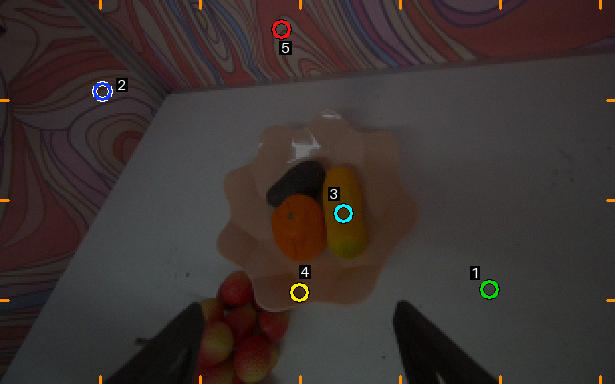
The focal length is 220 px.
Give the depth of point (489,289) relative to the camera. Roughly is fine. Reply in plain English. Point (489,289) has a depth from the camera of 9 inches.
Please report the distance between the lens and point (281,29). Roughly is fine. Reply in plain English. The depth of point (281,29) is 17 inches.
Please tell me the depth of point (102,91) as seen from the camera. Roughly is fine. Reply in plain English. The distance from the camera to point (102,91) is 21 inches.
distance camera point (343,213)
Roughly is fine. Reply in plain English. Point (343,213) sits 10 inches from the camera.
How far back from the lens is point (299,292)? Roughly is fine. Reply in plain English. The picture puts point (299,292) at a depth of 10 inches.
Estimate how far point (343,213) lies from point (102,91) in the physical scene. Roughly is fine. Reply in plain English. From point (102,91) to point (343,213) it is 26 inches.
